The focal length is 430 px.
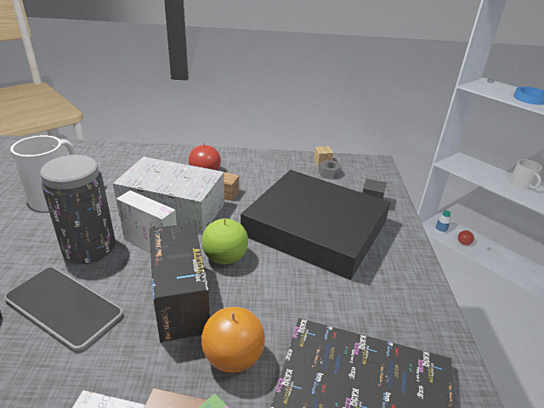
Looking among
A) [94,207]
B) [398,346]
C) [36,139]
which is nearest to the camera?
[398,346]

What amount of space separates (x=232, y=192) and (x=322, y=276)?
0.234 m

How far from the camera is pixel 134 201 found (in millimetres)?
609

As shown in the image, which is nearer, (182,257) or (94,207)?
(182,257)

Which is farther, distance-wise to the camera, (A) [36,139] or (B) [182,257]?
(A) [36,139]

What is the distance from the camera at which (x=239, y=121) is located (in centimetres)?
261.3

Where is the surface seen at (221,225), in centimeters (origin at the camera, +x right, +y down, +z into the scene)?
(-7.1, 3.0, 59.8)

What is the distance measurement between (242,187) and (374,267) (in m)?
0.292

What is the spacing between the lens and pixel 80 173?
54.4 centimetres

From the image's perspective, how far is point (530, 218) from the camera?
1.896 m

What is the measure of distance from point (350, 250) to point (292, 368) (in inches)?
7.59

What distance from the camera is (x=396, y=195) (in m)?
0.800

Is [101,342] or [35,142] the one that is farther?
[35,142]

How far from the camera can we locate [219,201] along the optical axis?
724 millimetres

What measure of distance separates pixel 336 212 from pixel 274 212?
3.80 inches

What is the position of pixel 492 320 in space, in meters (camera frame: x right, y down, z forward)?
(0.725, 0.381, 1.401)

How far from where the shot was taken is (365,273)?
0.623 m

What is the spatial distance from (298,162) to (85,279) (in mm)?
473

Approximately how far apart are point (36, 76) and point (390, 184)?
1.504 meters

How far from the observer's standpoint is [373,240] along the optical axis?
2.219ft

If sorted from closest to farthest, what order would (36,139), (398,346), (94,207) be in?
(398,346) < (94,207) < (36,139)

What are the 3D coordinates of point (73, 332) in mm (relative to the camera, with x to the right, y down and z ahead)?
(-234, 152, 502)

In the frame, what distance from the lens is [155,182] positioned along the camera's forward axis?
0.676m
